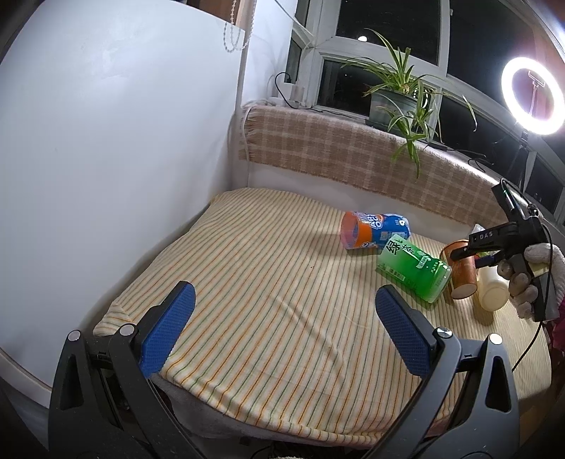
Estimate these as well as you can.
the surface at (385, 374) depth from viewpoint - 7.1in
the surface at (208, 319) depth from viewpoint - 8.8in
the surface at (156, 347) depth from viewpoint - 2.6in
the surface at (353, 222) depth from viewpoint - 13.8in
